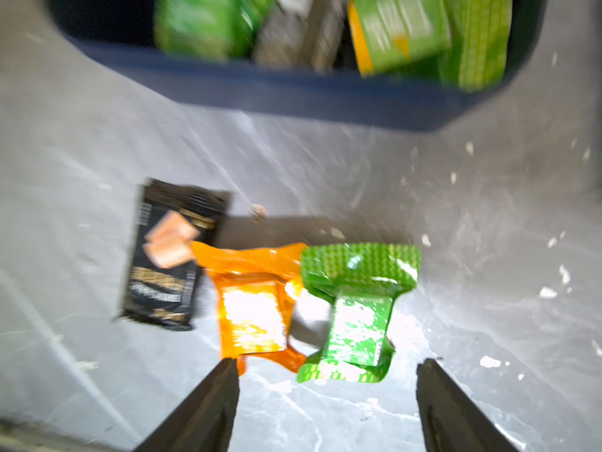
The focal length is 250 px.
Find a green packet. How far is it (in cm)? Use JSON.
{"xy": [359, 277], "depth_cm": 14.9}
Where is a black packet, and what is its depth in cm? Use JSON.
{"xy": [158, 300], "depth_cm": 15.4}
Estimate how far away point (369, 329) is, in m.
0.147
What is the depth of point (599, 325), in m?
0.157
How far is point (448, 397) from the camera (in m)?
0.073
